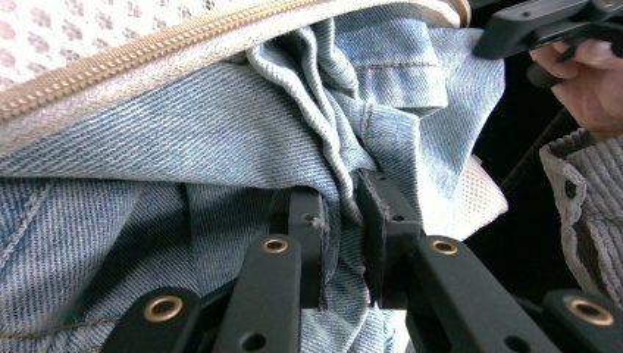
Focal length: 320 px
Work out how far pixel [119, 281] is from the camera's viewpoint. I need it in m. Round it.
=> 0.10
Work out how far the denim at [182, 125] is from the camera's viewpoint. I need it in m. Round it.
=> 0.08
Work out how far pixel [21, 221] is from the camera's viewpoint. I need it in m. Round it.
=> 0.08
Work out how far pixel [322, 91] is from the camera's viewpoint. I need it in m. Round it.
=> 0.09
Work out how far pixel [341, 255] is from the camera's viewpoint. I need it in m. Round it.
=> 0.10
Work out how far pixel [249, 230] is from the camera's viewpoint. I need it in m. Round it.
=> 0.12
